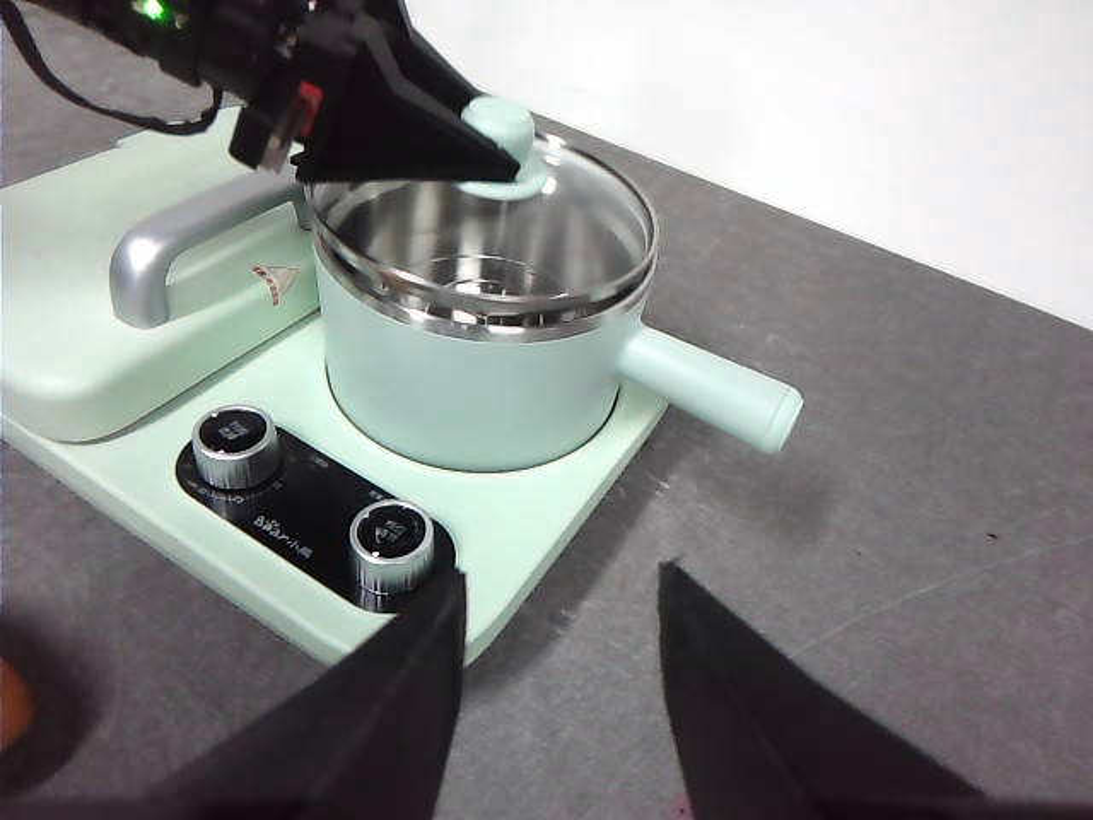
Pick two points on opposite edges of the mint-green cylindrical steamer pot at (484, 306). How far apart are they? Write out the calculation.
Physical size ≈ 15.2 cm
Edges: (544, 137), (565, 453)
Apparent size = √((565 - 544)² + (453 - 137)²) = 317 px
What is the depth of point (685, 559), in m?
0.411
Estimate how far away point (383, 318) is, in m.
0.313
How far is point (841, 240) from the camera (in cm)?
69.1
